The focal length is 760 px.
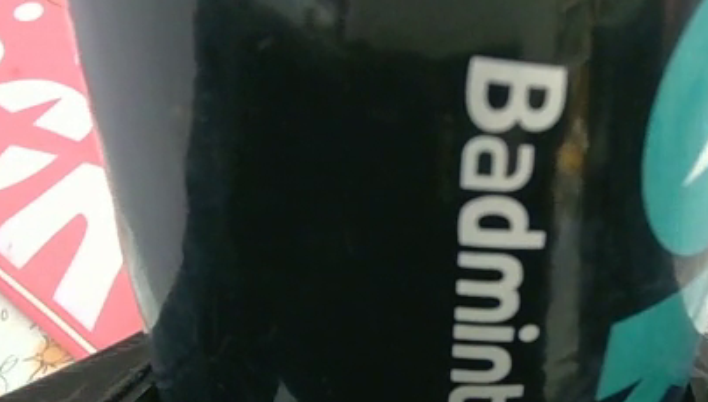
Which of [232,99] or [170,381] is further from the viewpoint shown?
[170,381]

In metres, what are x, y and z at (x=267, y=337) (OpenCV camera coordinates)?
(-0.008, 0.012, 0.069)

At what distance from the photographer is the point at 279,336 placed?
0.068m

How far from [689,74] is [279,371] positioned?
44mm

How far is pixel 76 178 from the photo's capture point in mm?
435

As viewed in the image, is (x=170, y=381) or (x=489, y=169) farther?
(x=170, y=381)

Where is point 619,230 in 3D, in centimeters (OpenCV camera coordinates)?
(2.2, 0.2, 6.1)

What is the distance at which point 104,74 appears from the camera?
2.65 inches

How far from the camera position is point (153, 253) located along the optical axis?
7.4 centimetres

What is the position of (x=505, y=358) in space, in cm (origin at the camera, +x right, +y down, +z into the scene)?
(1.3, 1.4, 6.5)

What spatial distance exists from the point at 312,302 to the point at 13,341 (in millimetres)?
376

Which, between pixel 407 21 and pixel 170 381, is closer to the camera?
pixel 407 21

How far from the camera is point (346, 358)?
0.067 m

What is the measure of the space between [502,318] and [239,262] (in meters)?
0.023

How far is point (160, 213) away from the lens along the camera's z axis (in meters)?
0.070

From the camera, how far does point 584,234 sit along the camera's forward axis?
6.0 cm

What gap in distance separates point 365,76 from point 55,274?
1.243 feet

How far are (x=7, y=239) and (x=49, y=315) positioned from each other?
54mm

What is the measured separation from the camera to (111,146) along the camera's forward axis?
0.237 feet

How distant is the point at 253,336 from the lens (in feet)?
0.229
